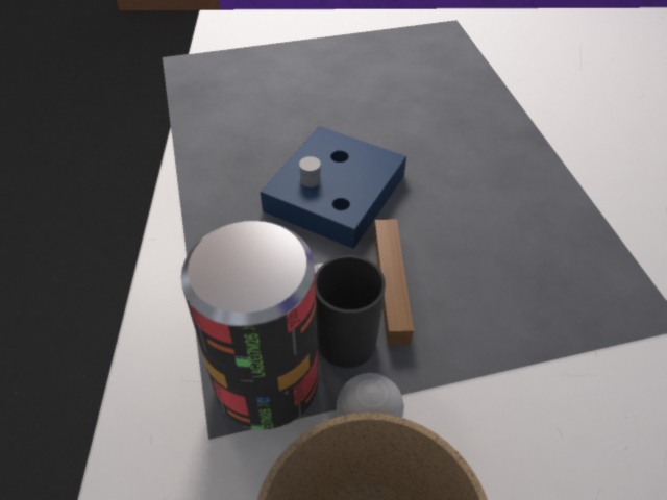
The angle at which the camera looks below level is 49°.
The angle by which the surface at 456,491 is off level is 86°.
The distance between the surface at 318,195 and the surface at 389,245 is 71 millimeters.
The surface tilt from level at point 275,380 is 90°.
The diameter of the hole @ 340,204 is 14 millimeters.
